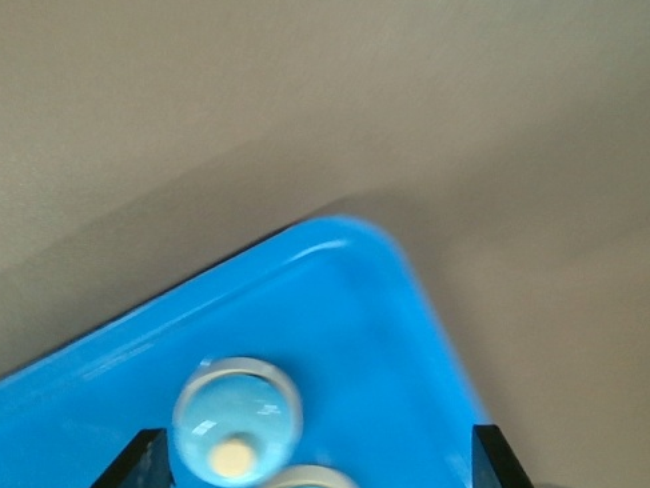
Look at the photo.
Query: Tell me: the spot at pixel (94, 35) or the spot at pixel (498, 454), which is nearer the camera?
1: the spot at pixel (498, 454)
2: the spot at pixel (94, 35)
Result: 1
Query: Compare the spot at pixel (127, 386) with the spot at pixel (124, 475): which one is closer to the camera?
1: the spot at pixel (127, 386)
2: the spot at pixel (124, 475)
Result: 2
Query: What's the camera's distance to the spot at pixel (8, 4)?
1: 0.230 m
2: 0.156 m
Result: 1
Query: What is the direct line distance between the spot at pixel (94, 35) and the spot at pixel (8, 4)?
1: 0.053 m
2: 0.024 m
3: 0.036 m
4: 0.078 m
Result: 3
